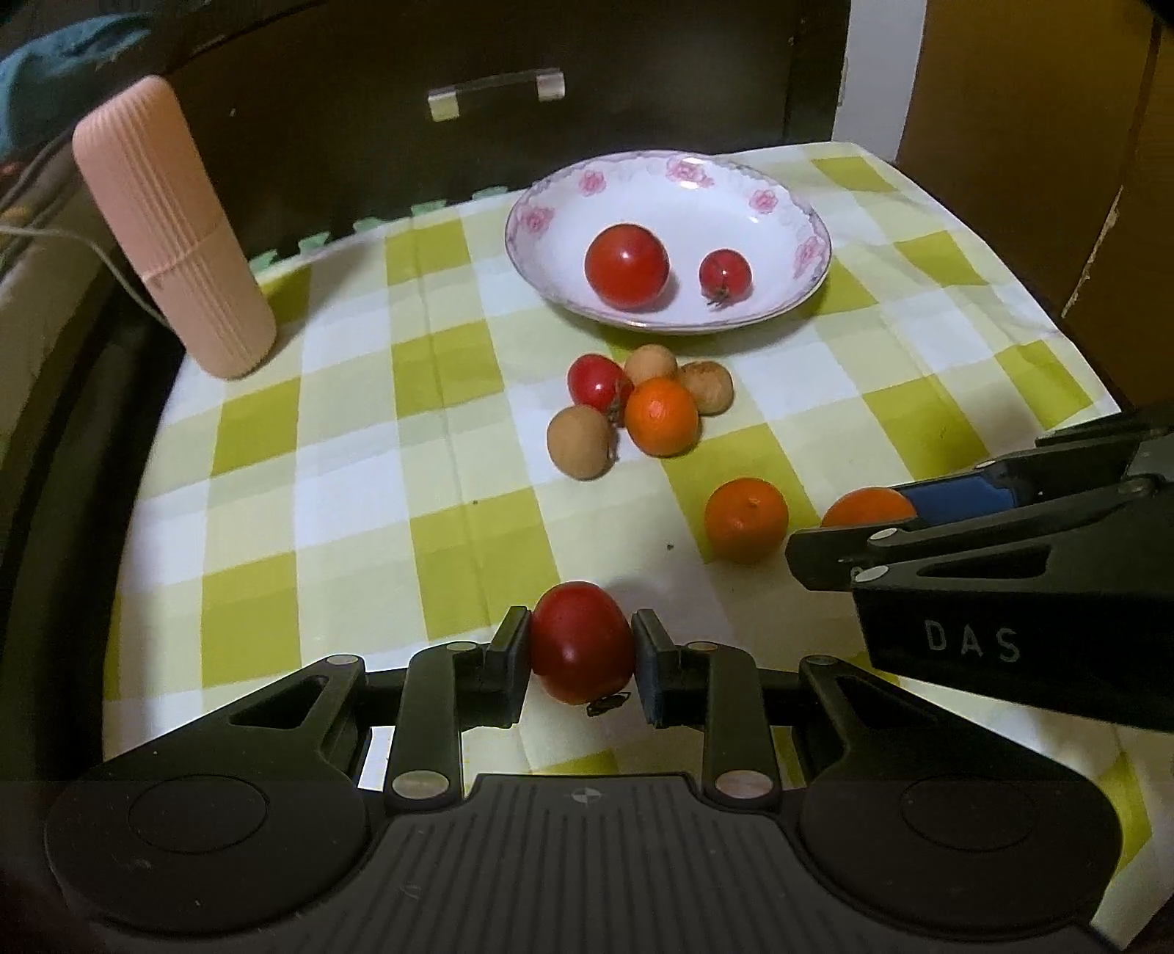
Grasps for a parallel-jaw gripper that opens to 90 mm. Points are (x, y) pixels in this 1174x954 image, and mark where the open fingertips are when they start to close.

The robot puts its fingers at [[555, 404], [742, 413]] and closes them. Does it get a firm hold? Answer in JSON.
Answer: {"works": true}

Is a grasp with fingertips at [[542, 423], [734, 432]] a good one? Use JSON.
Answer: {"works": true}

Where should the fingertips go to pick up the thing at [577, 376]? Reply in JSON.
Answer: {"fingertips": [[550, 398], [739, 430]]}

